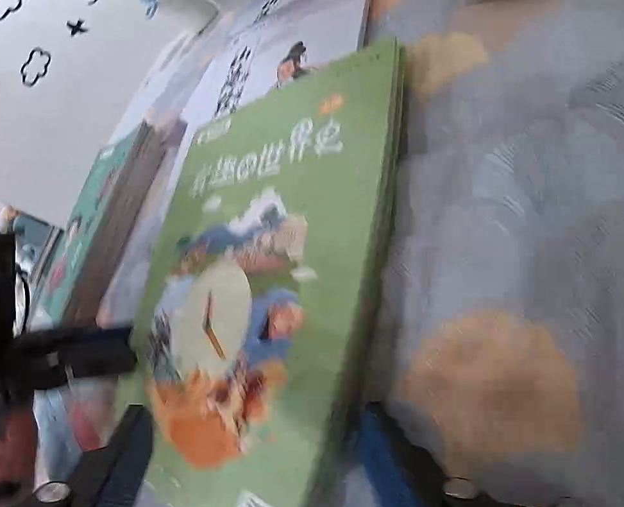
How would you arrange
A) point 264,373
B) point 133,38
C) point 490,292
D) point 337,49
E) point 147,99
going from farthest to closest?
point 133,38, point 147,99, point 337,49, point 264,373, point 490,292

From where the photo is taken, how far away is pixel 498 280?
104mm

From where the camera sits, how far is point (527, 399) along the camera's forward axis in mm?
84

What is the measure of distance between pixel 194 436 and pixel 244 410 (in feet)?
0.112

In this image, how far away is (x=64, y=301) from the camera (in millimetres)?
326

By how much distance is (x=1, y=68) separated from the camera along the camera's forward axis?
1155mm

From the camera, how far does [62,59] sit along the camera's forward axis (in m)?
1.328

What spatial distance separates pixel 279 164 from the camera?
0.183m

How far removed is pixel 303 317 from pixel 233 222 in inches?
2.99

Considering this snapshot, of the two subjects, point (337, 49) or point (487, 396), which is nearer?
point (487, 396)

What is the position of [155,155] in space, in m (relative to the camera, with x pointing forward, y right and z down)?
(0.368, -0.153, -0.102)

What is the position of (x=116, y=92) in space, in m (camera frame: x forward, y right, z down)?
(1.512, -0.832, -0.753)

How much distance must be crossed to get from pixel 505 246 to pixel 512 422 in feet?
0.160

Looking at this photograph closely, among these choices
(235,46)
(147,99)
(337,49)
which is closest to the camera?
(337,49)

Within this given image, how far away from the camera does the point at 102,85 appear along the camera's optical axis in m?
1.467

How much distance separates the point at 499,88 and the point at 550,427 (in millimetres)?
116

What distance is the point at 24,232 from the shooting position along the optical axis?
1618 millimetres

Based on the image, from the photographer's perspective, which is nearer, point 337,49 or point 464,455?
point 464,455

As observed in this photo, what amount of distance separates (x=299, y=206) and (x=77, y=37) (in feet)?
6.028

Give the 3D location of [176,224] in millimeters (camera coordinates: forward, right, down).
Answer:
(238, -84, -20)

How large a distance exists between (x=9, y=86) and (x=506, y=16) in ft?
5.905

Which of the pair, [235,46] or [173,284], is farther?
[235,46]

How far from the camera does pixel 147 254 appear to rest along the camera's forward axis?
28.8 cm
